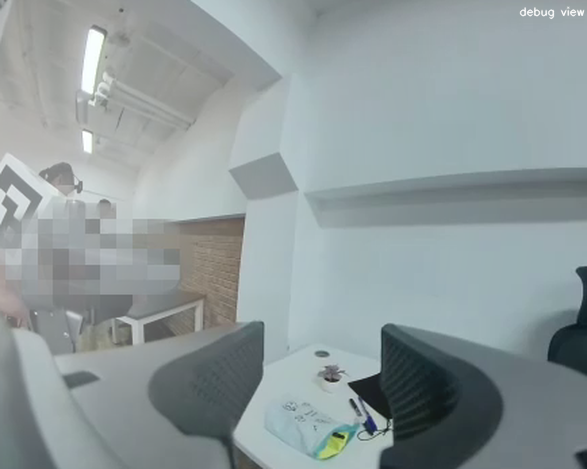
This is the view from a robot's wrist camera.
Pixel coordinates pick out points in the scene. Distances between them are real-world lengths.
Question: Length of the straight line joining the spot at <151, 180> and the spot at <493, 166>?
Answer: 4.640 m

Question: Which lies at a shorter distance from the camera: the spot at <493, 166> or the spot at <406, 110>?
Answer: The spot at <493, 166>

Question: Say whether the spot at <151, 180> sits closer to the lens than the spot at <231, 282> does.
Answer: No

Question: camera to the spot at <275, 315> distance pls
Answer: 0.950 m

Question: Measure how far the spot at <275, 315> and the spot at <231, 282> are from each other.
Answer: 0.763 m

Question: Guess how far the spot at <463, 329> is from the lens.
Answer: 0.575 m

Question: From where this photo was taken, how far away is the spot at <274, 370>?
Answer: 0.669 m

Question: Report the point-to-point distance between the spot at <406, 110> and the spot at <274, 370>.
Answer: 1.140 m

